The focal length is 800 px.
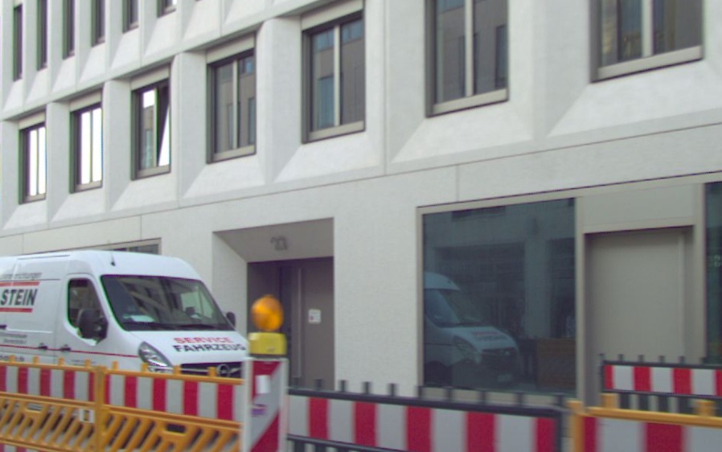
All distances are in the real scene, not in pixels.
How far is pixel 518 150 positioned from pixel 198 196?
22.4 feet

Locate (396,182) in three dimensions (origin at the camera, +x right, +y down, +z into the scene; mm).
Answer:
(516, -618, 12106)

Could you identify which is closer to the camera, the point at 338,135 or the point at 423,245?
the point at 423,245

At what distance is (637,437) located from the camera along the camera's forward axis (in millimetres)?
8335

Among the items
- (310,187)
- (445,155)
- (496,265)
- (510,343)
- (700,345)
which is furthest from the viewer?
(510,343)

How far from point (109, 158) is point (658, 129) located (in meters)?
11.8

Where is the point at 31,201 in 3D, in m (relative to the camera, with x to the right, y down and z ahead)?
(-8.46, -0.62, 20.28)

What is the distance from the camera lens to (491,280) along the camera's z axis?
1094 centimetres

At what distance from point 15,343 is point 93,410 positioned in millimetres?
4950

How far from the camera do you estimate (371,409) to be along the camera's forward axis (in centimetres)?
1208

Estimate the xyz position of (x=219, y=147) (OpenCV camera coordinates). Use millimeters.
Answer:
(-2804, -1487, 15780)

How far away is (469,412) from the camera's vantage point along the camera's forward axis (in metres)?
10.9

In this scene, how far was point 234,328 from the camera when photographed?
10.9m

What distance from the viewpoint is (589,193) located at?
1011 cm

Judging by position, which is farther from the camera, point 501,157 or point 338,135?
point 338,135

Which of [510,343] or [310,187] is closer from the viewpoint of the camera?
[310,187]

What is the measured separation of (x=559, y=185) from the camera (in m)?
10.4

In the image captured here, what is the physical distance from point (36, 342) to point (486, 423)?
6126 millimetres

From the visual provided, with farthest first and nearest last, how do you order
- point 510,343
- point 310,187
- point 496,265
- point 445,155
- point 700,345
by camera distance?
point 510,343
point 310,187
point 445,155
point 496,265
point 700,345

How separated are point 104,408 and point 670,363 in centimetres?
640

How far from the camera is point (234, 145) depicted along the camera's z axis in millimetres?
15202

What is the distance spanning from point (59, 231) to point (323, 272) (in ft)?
24.6

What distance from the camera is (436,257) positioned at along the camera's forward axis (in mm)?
11510
